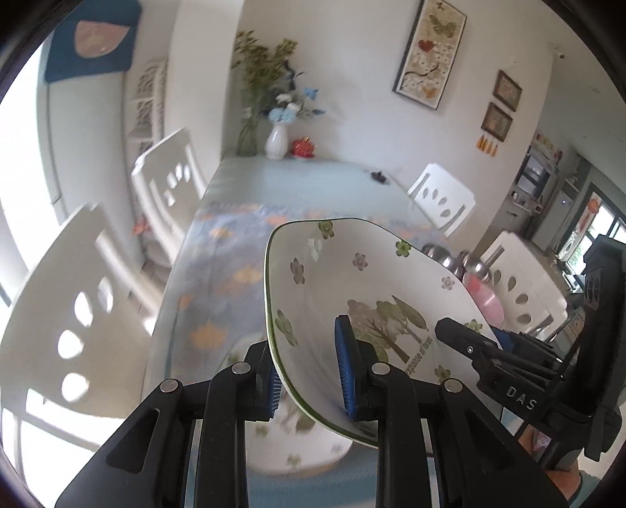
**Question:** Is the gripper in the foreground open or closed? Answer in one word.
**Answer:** Open

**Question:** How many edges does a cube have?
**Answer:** A cube has 12 edges.

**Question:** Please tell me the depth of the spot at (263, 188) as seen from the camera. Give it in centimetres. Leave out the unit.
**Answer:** 70.6

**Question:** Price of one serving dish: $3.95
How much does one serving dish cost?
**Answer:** One serving dish costs $3.95.

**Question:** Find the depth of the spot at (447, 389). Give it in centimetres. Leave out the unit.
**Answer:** 6.2

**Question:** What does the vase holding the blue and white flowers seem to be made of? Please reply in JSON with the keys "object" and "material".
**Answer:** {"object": "vase", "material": "ceramic"}

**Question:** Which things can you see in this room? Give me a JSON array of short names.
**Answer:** ["dish with leaf and flower pattern", "table", "patterned cloth", "white chairs", "vase", "flowers", "framed pictures", "black gripper"]

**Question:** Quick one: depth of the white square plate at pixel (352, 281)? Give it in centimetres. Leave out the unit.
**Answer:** 17.6

